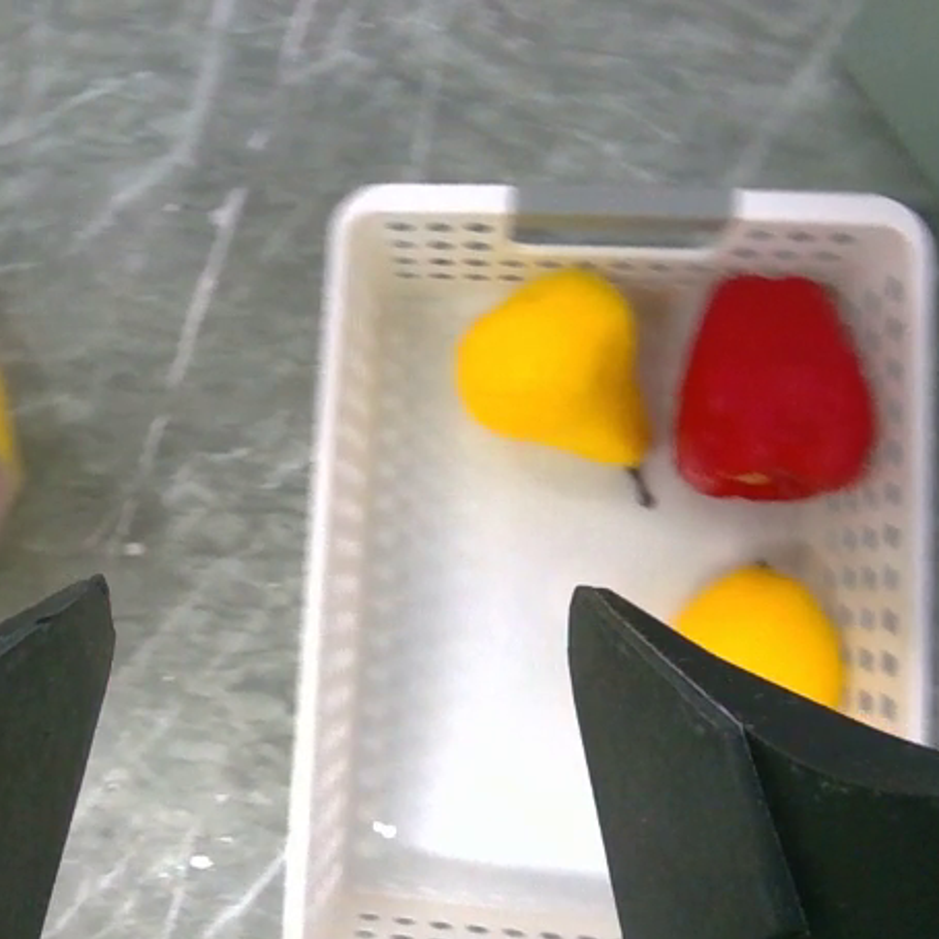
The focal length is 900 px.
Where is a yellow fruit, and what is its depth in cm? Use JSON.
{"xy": [560, 372], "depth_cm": 33.6}
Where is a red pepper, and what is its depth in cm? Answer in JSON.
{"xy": [772, 391], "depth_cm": 32.3}
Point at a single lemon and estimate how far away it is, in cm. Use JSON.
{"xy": [760, 630], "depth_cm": 32.9}
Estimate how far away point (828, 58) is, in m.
0.402
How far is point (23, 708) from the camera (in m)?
0.112
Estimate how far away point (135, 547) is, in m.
0.412
